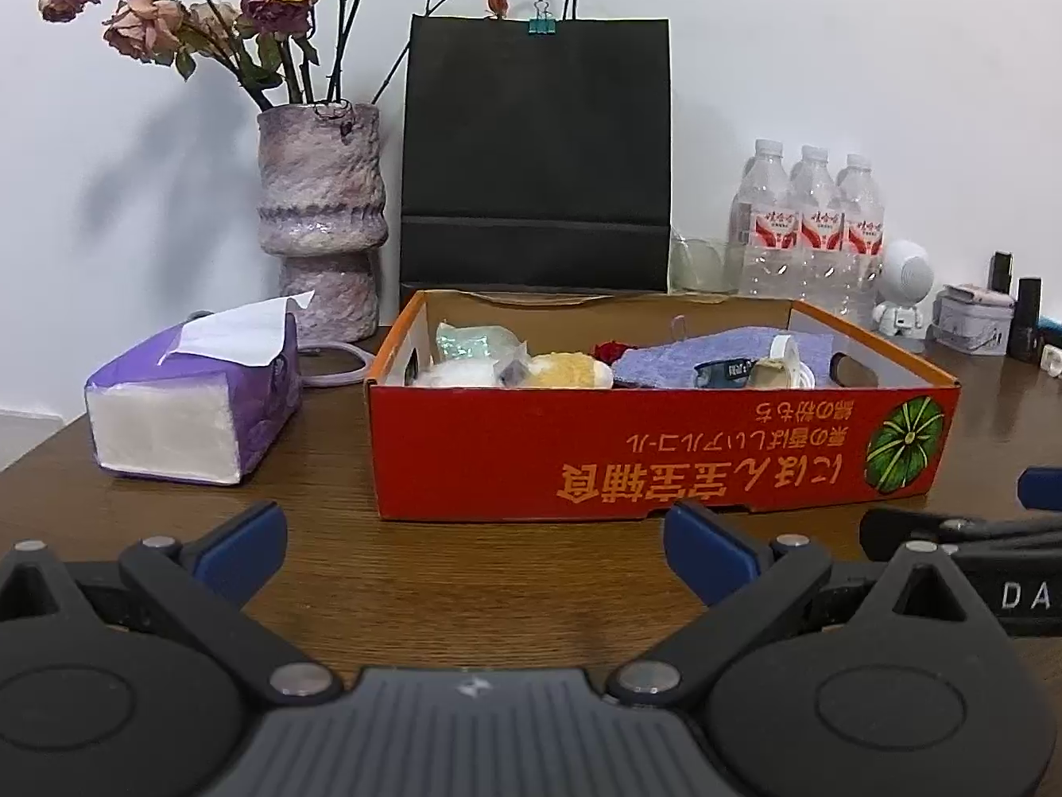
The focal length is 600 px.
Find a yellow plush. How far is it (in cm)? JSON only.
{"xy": [564, 371], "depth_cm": 32.5}
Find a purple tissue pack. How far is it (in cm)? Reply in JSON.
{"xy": [192, 410], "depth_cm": 29.3}
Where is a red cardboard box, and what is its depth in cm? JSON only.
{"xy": [640, 452], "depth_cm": 26.5}
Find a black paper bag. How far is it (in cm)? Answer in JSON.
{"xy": [537, 159], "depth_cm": 52.8}
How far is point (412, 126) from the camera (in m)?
0.521
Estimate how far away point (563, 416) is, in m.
0.259
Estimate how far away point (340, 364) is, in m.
0.526
